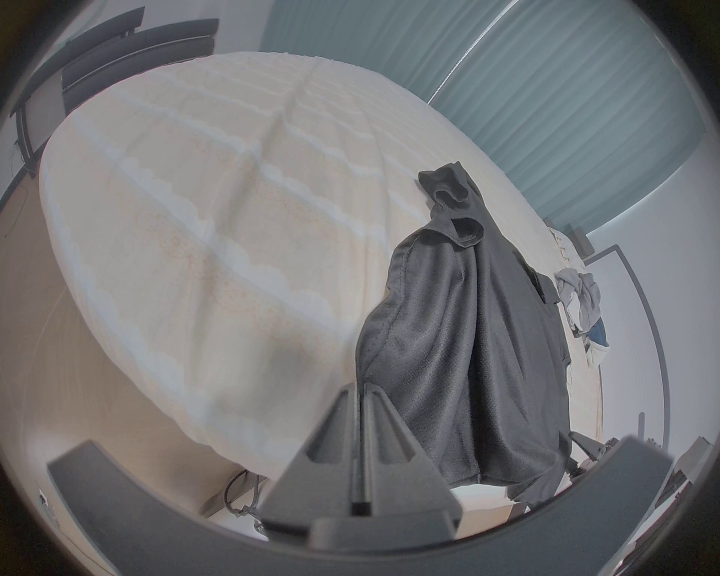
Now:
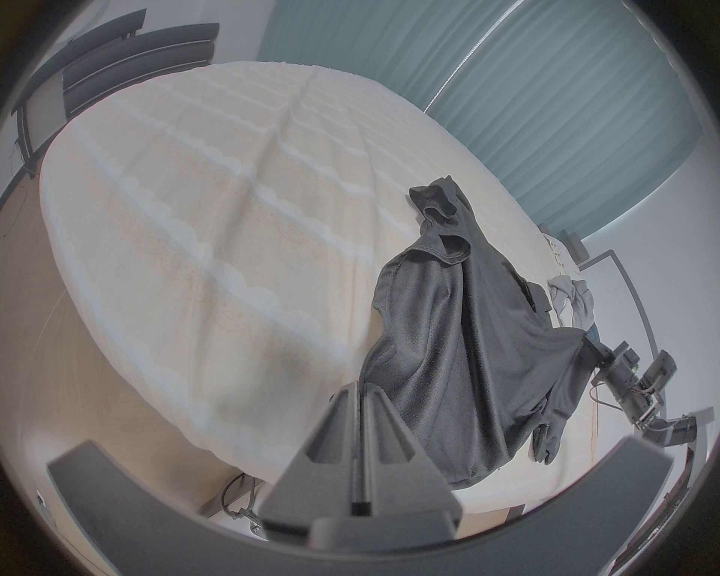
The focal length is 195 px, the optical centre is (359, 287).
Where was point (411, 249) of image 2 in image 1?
[424, 229]
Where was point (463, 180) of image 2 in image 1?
[470, 169]
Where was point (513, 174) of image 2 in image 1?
[517, 168]
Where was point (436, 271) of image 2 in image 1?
[450, 253]
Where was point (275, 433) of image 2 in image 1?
[281, 426]
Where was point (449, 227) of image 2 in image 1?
[460, 211]
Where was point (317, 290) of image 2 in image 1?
[327, 269]
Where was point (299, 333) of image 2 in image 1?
[308, 314]
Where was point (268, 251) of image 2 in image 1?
[274, 228]
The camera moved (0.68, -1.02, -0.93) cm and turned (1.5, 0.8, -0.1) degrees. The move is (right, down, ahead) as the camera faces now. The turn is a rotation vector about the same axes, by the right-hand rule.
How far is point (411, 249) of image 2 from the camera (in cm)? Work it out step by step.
Same point in image 1: (424, 229)
Lens distortion: small
With the camera's turn undone = (424, 229) rotated by (-1.5, -0.8, 0.1) degrees = (421, 235)
Shift in y = 235 − 249 = -14 px
Pixels from centre = 235 − 287 = -52 px
Depth = (focal length × move down − pixels from centre × move ahead) ÷ shift = (195 × (-1.02) − (-52) × (-0.93)) ÷ (-14) = (-198.9 − 48.36) ÷ (-14) = -247.26 ÷ (-14) = 17.7 cm
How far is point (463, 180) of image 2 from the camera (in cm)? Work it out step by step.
Same point in image 1: (470, 169)
Lens distortion: too large to triangulate
Depth ≈ 43.6 cm
